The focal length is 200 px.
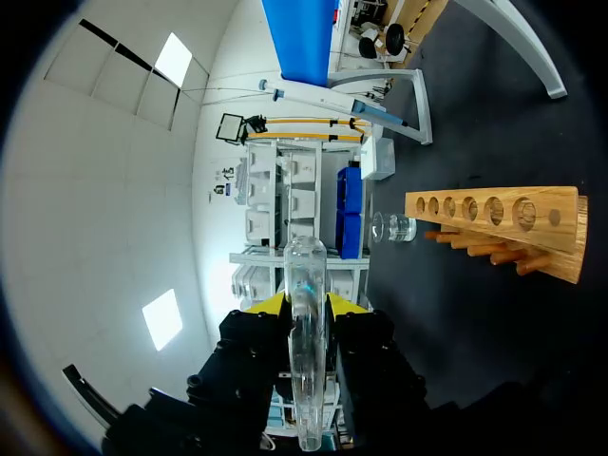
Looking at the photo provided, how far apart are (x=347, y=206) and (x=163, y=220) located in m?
1.999

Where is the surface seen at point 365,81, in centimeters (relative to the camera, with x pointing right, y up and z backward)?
(77.4, 190.1, -214.8)

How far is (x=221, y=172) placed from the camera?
7.748 feet

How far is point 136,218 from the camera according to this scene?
1412 millimetres

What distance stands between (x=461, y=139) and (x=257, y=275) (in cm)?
210.4

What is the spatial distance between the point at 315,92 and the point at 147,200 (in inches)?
83.86

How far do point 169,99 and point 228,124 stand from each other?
3.496 ft

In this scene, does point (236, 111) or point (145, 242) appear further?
point (236, 111)

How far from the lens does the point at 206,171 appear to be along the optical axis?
93.29 inches

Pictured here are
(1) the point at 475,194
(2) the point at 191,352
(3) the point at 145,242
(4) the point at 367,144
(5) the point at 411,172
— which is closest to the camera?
(1) the point at 475,194

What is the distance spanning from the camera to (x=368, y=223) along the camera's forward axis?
2.137 m

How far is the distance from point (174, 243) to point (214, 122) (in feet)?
5.561

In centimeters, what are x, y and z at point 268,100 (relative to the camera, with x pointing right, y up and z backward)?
(-51.6, 158.0, -223.2)

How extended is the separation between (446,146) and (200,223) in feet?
9.062

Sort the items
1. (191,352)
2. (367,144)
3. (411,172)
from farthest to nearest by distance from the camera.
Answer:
1. (191,352)
2. (367,144)
3. (411,172)

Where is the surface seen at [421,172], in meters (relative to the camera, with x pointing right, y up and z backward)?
(0.228, 0.099, -0.350)

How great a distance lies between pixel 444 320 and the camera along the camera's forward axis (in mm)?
240

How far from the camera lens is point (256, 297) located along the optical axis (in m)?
1.976

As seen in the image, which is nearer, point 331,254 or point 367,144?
point 367,144

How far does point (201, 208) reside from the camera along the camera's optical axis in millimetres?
2423

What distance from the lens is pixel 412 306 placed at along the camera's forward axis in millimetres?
356

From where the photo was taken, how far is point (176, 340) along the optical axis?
184.6 centimetres

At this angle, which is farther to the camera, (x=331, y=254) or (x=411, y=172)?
(x=331, y=254)
